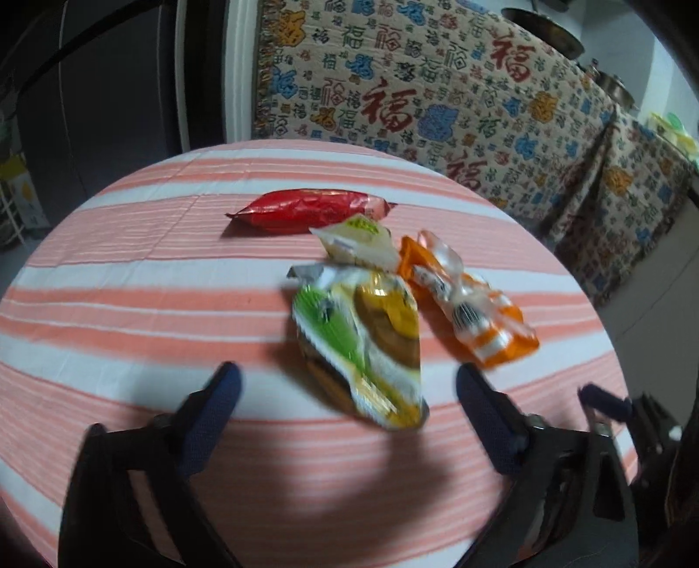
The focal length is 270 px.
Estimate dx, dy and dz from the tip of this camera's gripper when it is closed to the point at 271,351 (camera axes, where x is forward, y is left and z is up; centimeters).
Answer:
(0.2, 3.9, 0.3)

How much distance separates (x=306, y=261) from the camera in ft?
0.580

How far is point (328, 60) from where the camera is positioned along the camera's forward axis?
399 millimetres

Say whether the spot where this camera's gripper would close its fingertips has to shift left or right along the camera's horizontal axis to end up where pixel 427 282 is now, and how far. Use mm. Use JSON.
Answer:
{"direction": "right", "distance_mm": 49}

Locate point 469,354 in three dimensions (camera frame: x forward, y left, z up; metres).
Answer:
(0.151, -0.076, -0.040)

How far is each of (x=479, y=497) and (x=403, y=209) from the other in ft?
0.768

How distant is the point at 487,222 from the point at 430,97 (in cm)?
39.7

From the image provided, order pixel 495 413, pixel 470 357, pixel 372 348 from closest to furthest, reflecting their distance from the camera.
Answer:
pixel 495 413 → pixel 372 348 → pixel 470 357

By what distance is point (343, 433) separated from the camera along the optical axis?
0.113 metres

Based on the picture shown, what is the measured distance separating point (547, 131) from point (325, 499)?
0.834m

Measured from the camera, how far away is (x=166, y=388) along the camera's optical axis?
10.7 centimetres

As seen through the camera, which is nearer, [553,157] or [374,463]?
[374,463]

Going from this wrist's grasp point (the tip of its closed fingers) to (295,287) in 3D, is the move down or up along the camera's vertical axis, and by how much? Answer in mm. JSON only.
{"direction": "up", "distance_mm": 36}

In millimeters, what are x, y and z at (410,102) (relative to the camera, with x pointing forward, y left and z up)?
(472, -139, 406)

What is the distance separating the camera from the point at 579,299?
215 mm

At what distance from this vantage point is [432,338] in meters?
0.155

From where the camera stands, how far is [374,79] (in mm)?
435

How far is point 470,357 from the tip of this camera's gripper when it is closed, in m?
0.079

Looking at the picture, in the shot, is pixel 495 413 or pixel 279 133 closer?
pixel 495 413

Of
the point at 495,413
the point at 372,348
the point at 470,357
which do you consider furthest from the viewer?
the point at 470,357

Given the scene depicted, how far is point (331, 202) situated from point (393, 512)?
189 millimetres

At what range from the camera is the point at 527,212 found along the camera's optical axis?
2.291 feet

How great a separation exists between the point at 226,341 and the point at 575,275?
960 millimetres

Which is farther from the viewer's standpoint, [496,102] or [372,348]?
[496,102]

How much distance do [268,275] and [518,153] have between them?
2.382ft

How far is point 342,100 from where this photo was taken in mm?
474

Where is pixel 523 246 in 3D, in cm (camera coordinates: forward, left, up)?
(25.0, -19.5, 4.8)
